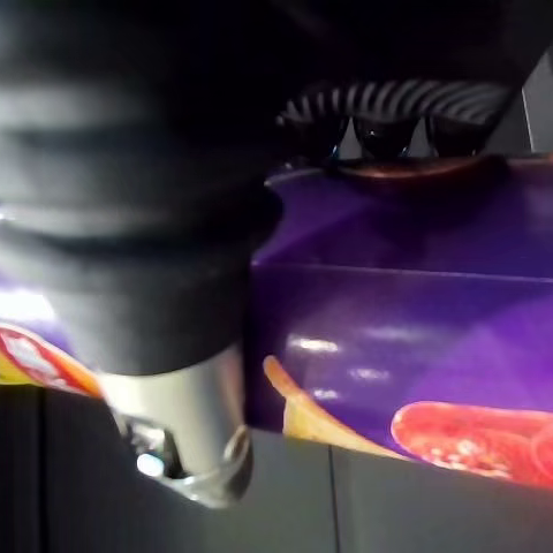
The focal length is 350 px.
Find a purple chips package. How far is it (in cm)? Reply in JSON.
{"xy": [497, 319], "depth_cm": 6.4}
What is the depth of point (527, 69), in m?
0.069
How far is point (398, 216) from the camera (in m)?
0.079
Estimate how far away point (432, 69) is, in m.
0.067
